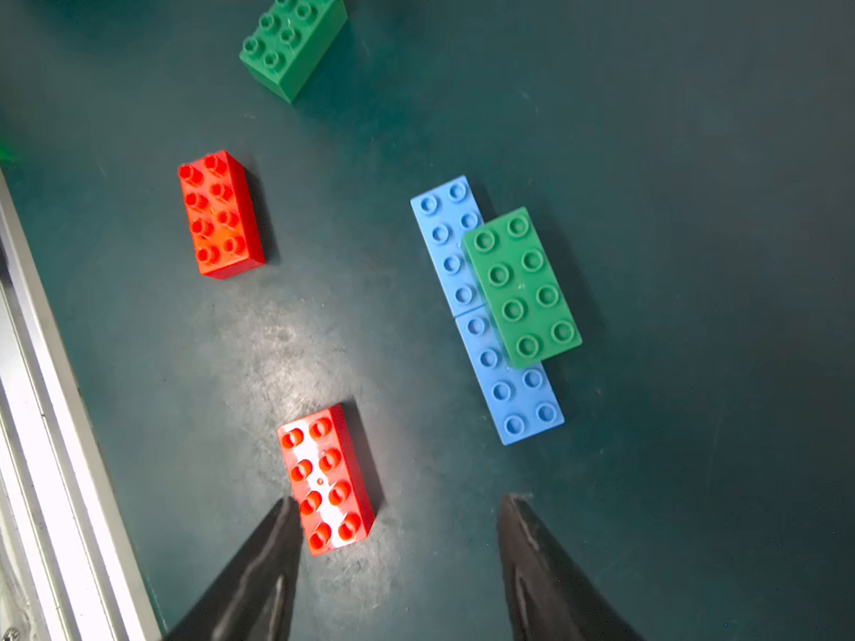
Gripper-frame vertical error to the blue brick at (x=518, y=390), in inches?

Down by 0.9 inches

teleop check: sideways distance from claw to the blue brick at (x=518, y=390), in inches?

Right by 2.6 inches

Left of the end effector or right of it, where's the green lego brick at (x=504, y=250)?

Right

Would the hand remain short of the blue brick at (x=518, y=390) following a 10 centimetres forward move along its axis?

No

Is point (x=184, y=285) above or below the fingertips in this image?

Above

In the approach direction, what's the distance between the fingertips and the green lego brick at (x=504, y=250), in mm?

About 106 millimetres

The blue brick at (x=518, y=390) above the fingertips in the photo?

Yes

